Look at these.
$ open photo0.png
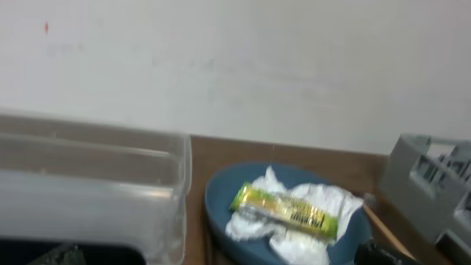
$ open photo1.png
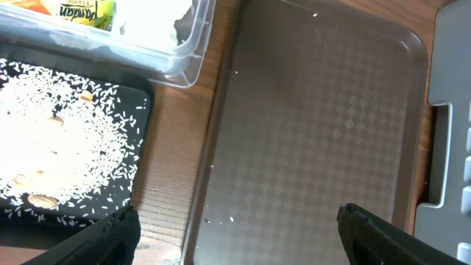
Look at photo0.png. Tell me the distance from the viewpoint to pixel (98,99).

57.7 cm

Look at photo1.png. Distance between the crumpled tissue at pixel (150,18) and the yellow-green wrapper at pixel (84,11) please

6.8 cm

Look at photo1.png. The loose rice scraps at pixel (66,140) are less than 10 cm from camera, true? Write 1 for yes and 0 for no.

0

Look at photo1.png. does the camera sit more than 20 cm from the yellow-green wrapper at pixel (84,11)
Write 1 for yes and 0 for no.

1

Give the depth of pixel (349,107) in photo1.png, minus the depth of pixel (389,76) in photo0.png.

-31.3 cm

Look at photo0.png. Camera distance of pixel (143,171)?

43.1 cm

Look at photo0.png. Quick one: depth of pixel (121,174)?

43.2 cm

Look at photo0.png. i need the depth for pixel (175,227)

38.9 cm

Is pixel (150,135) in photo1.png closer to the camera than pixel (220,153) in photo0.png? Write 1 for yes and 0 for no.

1

